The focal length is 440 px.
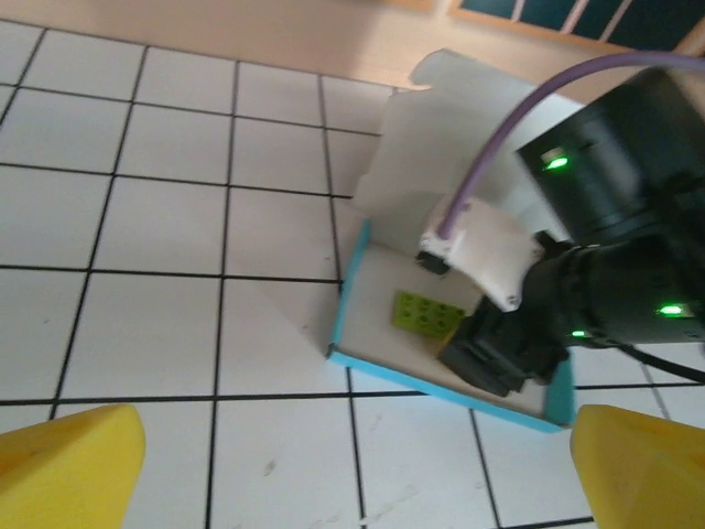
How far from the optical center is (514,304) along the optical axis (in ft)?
0.905

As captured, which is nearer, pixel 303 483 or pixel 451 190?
pixel 303 483

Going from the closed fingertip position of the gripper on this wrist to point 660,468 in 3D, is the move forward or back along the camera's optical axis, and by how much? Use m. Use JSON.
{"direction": "back", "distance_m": 0.025}

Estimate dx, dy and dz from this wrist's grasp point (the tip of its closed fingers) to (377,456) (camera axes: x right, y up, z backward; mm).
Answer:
(18, -103, -220)

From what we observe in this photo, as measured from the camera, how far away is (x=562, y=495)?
0.333 m

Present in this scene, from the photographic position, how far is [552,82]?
21.3 centimetres

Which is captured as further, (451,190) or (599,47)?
(599,47)

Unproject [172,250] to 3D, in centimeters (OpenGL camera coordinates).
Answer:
(-14.8, 1.4, -36.1)

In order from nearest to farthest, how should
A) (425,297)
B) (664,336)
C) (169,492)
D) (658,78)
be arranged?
(658,78), (664,336), (169,492), (425,297)

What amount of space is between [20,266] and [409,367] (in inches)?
12.16

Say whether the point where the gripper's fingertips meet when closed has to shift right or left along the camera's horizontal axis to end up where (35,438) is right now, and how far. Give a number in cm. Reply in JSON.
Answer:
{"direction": "left", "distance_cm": 5.6}

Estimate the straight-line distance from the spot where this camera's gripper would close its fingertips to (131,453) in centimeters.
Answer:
4.7

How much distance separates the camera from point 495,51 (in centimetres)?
53.7

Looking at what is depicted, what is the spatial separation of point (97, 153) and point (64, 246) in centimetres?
10.3

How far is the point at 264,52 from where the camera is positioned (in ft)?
1.678

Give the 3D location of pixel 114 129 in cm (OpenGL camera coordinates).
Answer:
(-22.7, 13.2, -41.4)

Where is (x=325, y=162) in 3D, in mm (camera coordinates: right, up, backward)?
(-26, 111, -462)

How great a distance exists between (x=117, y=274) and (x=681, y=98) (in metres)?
0.366

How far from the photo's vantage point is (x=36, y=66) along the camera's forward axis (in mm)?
432

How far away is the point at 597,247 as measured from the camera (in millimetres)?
237

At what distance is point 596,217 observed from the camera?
8.00 inches

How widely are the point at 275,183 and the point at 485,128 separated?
206mm

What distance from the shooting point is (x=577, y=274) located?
240mm

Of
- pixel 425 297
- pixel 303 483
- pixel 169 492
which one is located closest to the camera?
pixel 169 492

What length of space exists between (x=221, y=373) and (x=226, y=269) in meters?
0.089

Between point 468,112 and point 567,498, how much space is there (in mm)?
301

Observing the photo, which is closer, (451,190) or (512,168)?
(512,168)
